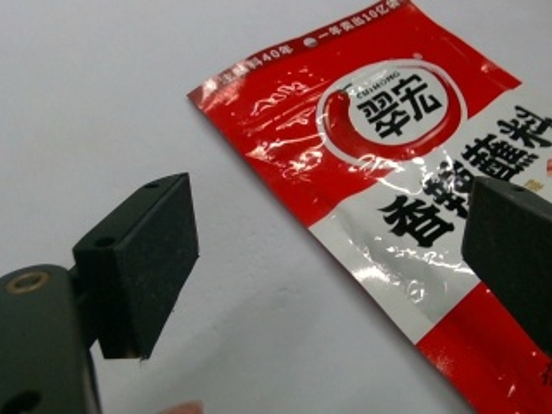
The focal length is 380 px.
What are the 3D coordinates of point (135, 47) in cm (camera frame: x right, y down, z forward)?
(-7.9, -9.1, 21.9)

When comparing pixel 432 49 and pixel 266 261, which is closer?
pixel 266 261

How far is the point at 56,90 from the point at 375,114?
0.533ft

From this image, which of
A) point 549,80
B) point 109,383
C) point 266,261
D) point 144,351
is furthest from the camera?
point 549,80

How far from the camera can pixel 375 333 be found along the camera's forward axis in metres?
0.13

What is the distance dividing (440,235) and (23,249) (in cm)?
16.0

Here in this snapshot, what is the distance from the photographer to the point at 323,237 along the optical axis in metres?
0.15

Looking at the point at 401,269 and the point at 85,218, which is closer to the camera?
the point at 401,269

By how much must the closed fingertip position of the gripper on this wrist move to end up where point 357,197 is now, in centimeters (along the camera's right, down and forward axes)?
(2.1, 0.1, 4.6)

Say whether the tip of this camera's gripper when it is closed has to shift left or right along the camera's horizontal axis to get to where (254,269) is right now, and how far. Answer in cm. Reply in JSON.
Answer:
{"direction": "left", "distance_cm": 2.1}

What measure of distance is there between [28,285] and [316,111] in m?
0.14

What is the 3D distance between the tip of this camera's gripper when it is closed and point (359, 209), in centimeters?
4.8

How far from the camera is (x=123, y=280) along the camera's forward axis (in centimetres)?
7.2

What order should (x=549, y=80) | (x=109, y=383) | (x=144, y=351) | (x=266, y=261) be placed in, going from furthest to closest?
(x=549, y=80) > (x=266, y=261) > (x=109, y=383) > (x=144, y=351)

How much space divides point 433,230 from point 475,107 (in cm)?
8.3

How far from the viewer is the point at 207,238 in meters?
0.15

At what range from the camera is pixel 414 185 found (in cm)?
15.4

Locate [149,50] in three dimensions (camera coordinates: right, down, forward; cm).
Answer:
(-7.1, -8.8, 21.7)

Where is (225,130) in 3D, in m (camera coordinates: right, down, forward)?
(-0.024, -0.036, 0.179)

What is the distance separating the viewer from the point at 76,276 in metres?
0.07

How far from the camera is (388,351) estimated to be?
0.12 m

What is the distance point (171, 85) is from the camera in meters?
0.20

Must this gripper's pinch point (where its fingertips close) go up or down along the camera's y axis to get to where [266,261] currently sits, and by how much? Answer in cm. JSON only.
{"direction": "down", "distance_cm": 2.5}

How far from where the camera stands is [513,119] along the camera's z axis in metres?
0.17

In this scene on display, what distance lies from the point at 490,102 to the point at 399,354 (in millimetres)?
138

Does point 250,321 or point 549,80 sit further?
point 549,80

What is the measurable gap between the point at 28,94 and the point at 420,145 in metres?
0.20
